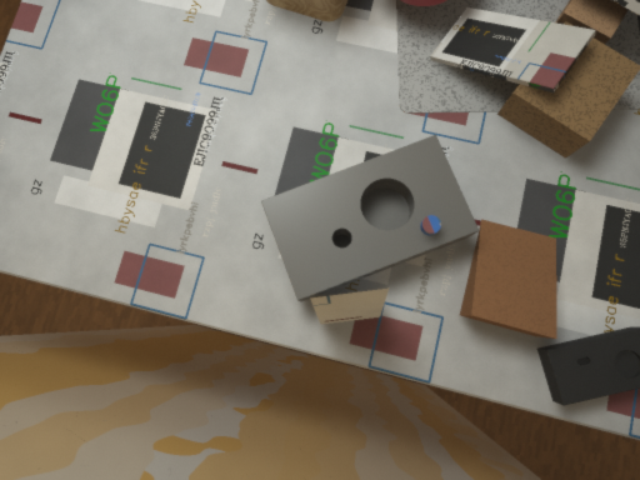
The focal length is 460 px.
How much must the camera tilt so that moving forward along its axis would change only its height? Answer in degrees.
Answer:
About 10°
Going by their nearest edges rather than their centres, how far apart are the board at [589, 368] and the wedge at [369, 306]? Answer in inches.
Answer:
About 5 inches
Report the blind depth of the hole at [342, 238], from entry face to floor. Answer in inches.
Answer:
About 1 inch
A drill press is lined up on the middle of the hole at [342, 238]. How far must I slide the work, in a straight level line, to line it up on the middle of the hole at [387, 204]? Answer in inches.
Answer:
About 2 inches
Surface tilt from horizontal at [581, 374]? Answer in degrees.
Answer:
About 0°
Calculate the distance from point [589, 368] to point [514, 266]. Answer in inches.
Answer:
About 4 inches
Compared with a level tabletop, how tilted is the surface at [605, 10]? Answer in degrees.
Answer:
About 0°
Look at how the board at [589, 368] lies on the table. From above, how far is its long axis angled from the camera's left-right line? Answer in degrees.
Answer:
About 13°
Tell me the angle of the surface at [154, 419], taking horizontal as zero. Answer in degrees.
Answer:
About 90°
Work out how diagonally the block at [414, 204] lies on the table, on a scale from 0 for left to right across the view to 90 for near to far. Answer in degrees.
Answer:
About 21°
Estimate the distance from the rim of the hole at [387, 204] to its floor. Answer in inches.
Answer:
About 1 inch
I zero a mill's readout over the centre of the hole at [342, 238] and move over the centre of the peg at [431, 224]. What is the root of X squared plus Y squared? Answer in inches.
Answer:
About 3 inches
